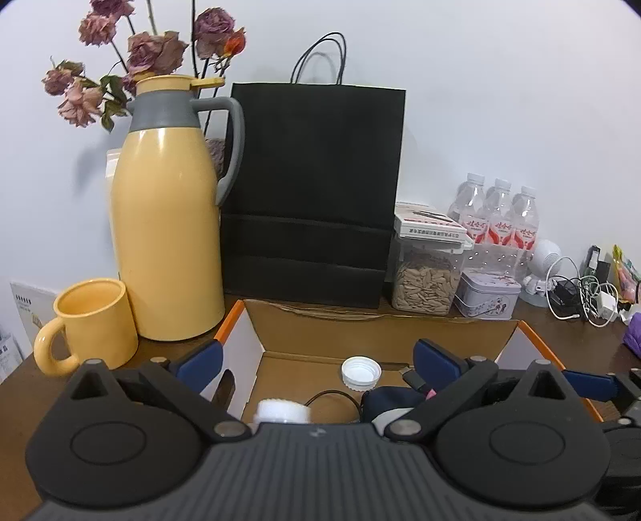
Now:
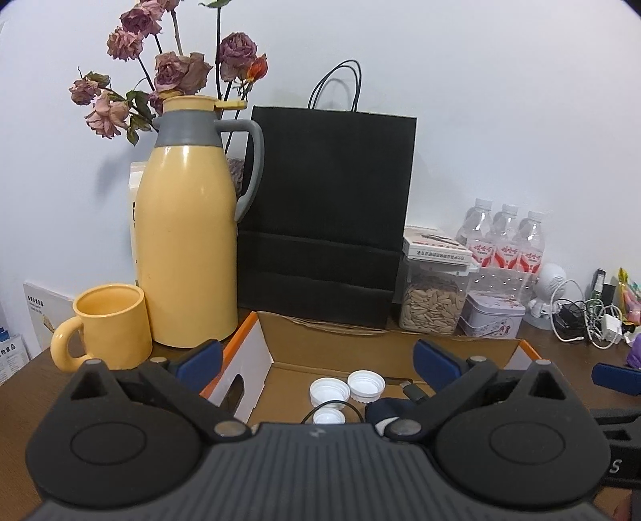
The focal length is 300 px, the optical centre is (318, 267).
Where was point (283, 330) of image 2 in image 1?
[272, 318]
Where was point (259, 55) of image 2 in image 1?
[236, 29]
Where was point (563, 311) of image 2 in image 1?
[558, 288]
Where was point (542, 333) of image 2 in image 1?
[538, 310]
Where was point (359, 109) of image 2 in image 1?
[344, 82]
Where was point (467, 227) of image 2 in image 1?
[459, 203]
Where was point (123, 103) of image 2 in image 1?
[96, 89]
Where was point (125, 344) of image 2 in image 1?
[109, 343]
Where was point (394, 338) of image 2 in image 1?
[389, 321]
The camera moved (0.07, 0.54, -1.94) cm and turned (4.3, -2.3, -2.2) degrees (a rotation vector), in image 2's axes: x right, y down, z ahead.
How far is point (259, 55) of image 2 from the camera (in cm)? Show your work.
Same point in image 1: (236, 29)
Lens distortion: too large to triangulate
Estimated depth ≈ 46.7 cm
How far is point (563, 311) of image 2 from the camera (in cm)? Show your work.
Same point in image 1: (558, 288)
Lens distortion: too large to triangulate
Estimated depth ≈ 50.0 cm
